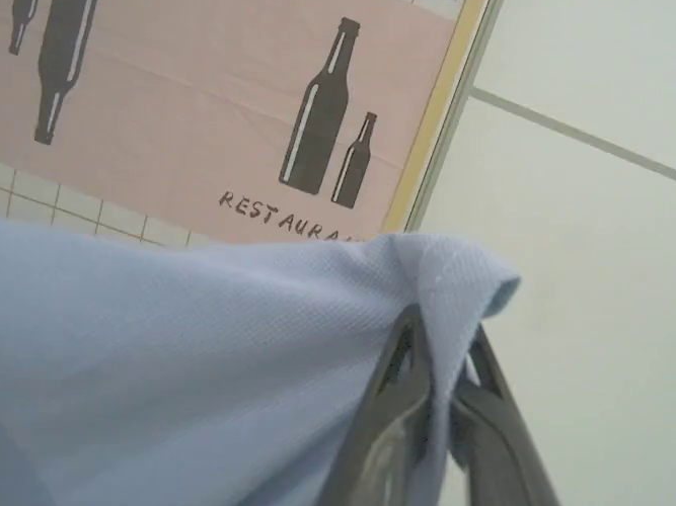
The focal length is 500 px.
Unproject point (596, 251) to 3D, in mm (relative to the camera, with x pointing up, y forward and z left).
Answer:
(3, 684, -377)

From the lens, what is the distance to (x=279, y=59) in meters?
0.566

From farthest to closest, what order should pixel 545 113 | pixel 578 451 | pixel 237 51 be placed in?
1. pixel 578 451
2. pixel 545 113
3. pixel 237 51

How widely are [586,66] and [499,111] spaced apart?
13.0 cm

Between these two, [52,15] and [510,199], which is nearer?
[52,15]

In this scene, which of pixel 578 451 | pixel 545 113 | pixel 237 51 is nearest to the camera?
pixel 237 51

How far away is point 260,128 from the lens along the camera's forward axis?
0.581 meters

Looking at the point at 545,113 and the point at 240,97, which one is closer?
the point at 240,97

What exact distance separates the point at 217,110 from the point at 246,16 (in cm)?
10.4

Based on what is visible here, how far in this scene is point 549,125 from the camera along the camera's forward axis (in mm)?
655

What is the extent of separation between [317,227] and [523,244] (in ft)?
1.006

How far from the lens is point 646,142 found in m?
0.642

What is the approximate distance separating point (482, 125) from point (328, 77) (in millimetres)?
229

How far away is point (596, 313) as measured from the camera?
2.310 feet

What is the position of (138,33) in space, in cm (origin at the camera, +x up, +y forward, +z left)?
(23.3, 57.5, 20.9)

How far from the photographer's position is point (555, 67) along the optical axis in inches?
25.06

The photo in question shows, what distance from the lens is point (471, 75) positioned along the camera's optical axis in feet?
2.086

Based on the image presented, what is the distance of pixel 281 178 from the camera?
0.588m

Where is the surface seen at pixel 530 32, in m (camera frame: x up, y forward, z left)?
(0.289, 0.632, -0.251)

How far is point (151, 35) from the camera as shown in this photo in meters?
0.574

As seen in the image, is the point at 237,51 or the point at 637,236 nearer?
the point at 237,51

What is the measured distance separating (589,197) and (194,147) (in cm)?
52.0

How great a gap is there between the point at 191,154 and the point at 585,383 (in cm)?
64.9
